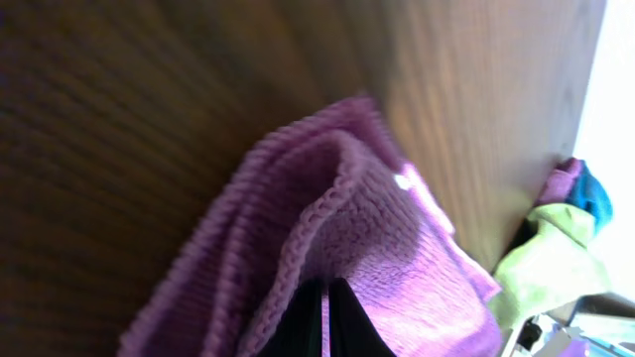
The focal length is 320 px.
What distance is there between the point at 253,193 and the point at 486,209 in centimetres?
23.2

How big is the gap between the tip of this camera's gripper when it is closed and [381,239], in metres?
0.028

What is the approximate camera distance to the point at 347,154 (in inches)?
3.11

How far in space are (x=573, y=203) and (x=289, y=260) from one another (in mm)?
502

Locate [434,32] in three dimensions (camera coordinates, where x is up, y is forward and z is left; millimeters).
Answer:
(52, 114, -41)

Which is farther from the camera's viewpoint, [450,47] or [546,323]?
[546,323]

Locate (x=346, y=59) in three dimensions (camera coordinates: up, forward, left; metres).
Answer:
(0.033, 0.088, -0.007)

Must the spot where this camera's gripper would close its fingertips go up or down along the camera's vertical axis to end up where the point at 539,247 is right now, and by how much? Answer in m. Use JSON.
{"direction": "down", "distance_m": 0.047}

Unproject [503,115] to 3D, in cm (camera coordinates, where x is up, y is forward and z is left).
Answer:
(4.1, 20.4, -11.7)

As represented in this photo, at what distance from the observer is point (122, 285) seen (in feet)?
0.210

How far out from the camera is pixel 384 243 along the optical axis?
0.357 feet

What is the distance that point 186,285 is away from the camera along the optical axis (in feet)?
0.234

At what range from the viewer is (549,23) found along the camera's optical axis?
20.9 cm

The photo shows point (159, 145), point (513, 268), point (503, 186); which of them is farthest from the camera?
point (513, 268)

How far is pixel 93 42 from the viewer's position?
0.048 meters

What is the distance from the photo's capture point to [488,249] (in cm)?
31.2

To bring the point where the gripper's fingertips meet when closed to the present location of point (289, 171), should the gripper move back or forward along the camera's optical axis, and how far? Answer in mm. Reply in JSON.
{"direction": "back", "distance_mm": 17}

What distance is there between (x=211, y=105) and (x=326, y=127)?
3.0 cm

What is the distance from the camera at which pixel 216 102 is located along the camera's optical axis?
0.215 ft

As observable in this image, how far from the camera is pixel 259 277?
0.083 meters

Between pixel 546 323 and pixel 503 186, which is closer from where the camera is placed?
pixel 503 186

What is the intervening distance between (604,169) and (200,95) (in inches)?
29.64

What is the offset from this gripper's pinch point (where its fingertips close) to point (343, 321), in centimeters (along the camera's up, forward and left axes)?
(0.4, -2.9, -0.6)

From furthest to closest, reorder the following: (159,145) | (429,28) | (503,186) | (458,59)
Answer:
(503,186), (458,59), (429,28), (159,145)

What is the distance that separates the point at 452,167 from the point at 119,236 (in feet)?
0.510

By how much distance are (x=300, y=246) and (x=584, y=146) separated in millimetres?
668

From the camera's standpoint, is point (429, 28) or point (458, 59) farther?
point (458, 59)
